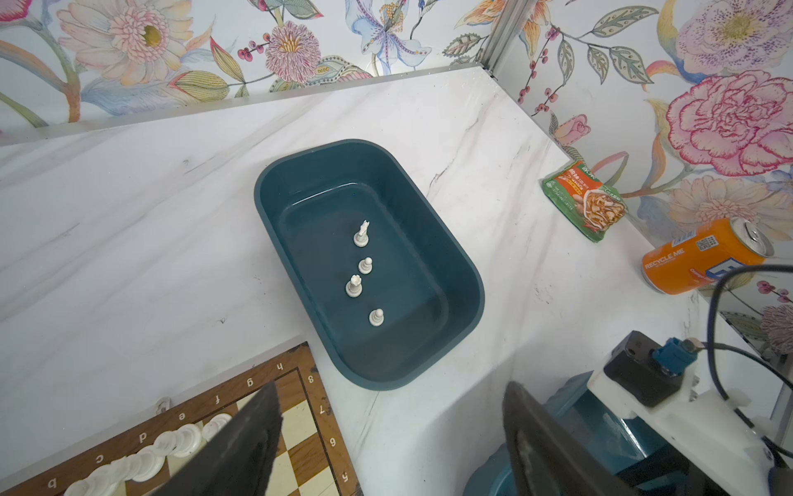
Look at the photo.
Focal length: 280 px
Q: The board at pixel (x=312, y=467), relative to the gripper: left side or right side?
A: left
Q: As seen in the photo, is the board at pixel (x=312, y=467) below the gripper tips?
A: yes
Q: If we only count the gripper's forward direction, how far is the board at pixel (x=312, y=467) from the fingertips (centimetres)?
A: ~6.3 centimetres
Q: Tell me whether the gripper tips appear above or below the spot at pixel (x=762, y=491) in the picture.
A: above
